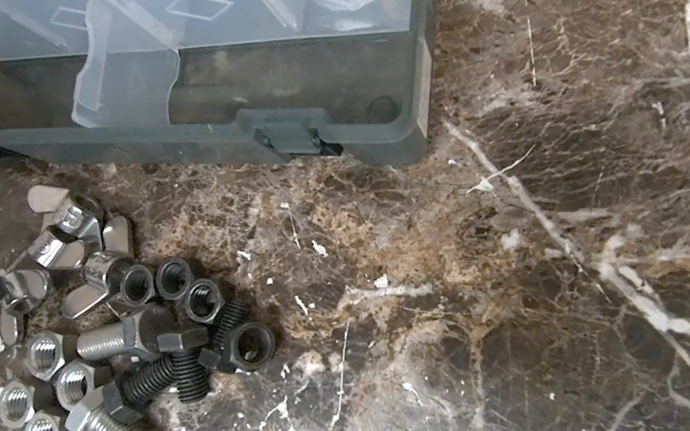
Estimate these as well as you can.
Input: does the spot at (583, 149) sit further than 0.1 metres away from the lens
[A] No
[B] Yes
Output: B
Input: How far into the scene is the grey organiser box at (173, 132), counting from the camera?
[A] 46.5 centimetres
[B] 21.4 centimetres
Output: B
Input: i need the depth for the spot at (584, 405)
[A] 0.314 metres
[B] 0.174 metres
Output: B
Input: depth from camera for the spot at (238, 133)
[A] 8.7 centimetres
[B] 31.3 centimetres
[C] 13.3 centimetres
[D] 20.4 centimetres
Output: D
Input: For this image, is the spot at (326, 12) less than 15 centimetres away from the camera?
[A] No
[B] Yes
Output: A
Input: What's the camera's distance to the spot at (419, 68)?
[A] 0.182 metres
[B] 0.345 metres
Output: A
